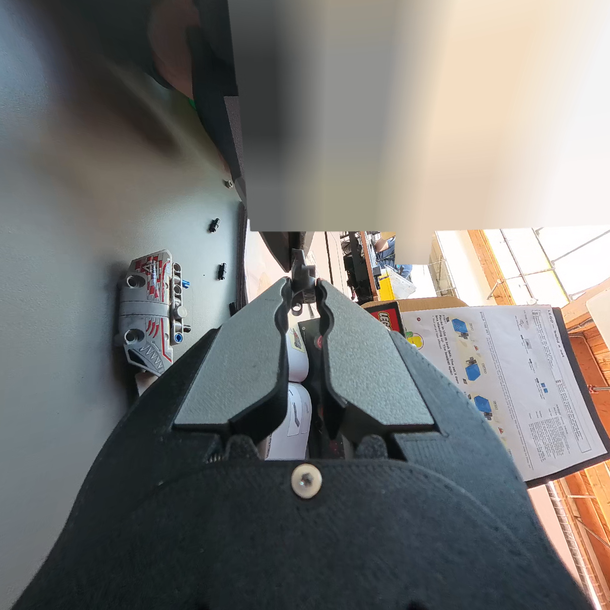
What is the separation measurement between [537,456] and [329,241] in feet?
1.94

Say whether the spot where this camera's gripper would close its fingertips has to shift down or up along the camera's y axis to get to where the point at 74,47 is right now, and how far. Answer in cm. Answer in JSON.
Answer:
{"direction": "up", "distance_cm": 14.3}

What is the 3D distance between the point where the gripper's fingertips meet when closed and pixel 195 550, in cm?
12.5

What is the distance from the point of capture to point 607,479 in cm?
436.9

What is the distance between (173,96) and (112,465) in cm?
29.3

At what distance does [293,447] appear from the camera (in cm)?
27.0

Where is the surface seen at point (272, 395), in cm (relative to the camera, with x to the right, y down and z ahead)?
(-0.9, 2.5, 7.0)

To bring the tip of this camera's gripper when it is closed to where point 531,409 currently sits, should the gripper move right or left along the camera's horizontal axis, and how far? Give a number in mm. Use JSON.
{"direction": "right", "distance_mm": 392}

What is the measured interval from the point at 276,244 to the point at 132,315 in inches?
3.64

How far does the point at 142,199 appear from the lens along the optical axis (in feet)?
0.58

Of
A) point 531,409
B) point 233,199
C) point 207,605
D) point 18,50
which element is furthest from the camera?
point 531,409

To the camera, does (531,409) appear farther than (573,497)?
No

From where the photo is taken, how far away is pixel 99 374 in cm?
13.0

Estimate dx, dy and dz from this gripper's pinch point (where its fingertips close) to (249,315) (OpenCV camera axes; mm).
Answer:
(-22, 18, -50)

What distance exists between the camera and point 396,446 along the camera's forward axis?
6.0cm

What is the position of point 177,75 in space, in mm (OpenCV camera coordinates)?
(-89, -160, 178)

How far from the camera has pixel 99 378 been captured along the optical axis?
0.424ft

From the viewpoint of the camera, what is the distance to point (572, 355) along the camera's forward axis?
0.52 meters

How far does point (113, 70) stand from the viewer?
0.582 feet

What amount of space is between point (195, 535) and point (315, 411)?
299 mm

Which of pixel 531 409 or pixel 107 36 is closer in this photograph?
pixel 107 36

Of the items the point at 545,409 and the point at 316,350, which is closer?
the point at 316,350

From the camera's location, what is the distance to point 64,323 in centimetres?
12.1

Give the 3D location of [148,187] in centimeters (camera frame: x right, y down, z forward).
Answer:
(-11.2, -8.4, 18.3)

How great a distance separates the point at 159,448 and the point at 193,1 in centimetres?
20.8

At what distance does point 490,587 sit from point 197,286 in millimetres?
210

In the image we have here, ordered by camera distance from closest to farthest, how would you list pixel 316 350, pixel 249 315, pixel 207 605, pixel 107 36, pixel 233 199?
1. pixel 207 605
2. pixel 249 315
3. pixel 107 36
4. pixel 233 199
5. pixel 316 350
